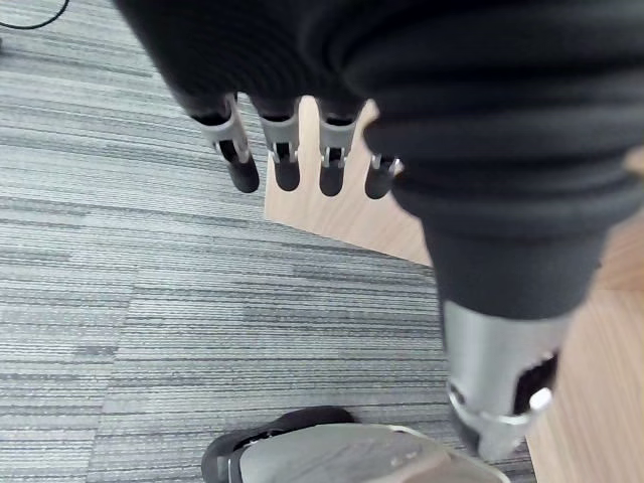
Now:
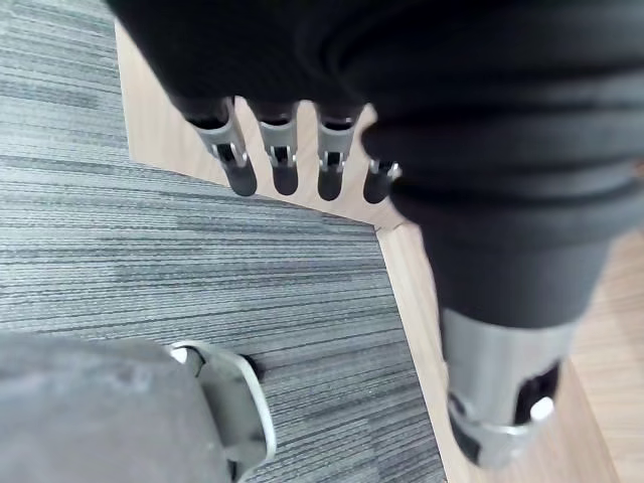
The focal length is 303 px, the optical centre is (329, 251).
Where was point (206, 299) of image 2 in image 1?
[312, 344]
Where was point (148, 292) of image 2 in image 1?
[266, 332]
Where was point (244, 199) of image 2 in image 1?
[348, 249]
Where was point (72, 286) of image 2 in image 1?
[211, 322]
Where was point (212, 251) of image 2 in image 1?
[320, 297]
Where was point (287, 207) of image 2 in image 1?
[388, 258]
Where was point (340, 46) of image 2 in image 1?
on the gripper
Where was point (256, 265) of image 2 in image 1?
[357, 314]
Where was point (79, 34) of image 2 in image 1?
hidden
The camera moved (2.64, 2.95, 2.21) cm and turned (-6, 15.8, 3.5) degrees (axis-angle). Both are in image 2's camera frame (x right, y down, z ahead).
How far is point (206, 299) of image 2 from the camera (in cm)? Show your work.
Match in image 1: (312, 344)
Lens distortion: small
With the camera's turn undone = (312, 344) rotated by (6, -15.8, -3.5) degrees = (231, 317)
Shift in x = 231 - 206 = 25 px
Pixels from centre = 231 - 329 = -98 px
Depth = (focal length * move right - pixels from centre * move ahead) / shift = (303 * 2.64 - (-98) * 2.21) / 25 = (799.92 - (-216.58)) / 25 = 1016.5 / 25 = 40.7 cm
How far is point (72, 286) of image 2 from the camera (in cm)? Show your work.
Match in image 1: (211, 322)
Lens distortion: small
With the camera's turn undone = (211, 322) rotated by (6, -15.8, -3.5) degrees = (109, 309)
Shift in x = 109 - 72 = 37 px
Pixels from centre = 109 - 329 = -220 px
Depth = (focal length * move right - pixels from centre * move ahead) / shift = (303 * 2.64 - (-220) * 2.21) / 37 = (799.92 - (-486.2)) / 37 = 1286.12 / 37 = 34.8 cm
